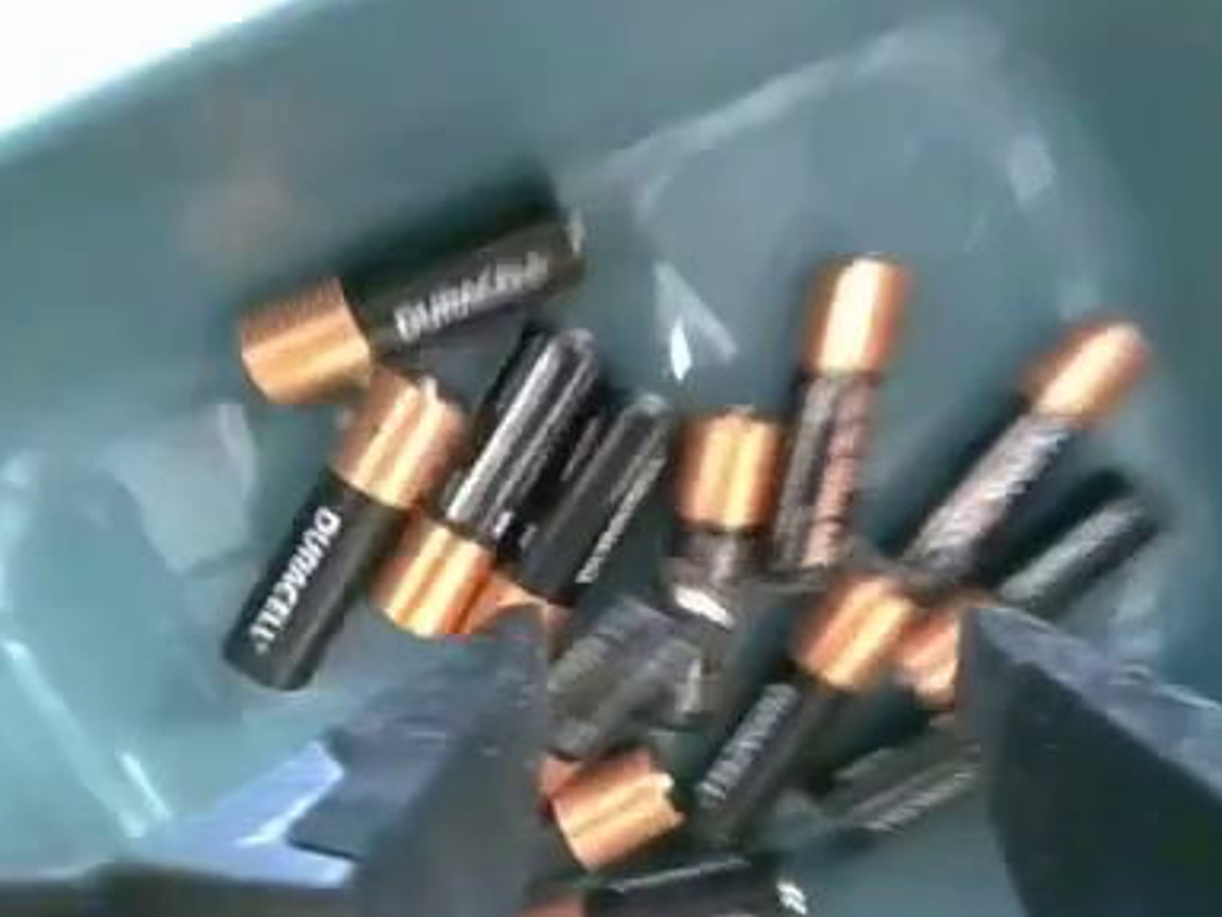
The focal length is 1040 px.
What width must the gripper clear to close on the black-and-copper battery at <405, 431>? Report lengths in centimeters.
1.4cm
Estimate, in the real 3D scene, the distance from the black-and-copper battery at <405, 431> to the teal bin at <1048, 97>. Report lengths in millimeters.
110mm
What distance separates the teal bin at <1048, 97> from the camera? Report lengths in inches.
6.3in
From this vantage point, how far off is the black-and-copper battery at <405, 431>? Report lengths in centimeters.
15.0cm
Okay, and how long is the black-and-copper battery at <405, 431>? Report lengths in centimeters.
5.3cm
